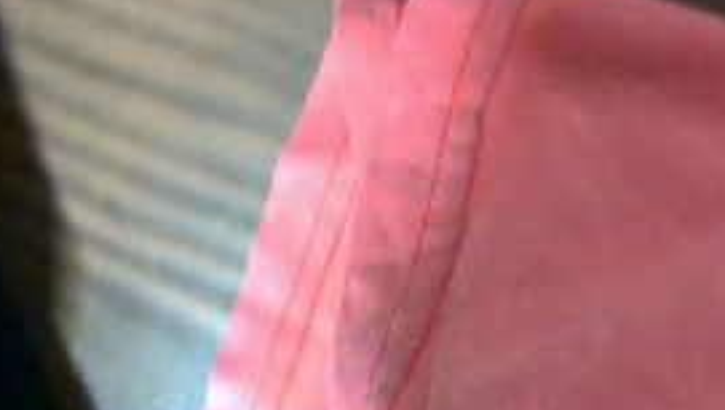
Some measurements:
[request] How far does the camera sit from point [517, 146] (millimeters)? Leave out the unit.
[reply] 172
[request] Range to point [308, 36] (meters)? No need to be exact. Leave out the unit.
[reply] 0.19
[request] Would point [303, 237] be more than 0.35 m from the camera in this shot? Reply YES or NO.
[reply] NO
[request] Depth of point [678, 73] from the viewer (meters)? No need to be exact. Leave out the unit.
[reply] 0.17
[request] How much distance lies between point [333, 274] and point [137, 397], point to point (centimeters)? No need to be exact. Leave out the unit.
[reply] 6
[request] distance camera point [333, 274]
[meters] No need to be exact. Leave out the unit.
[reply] 0.19
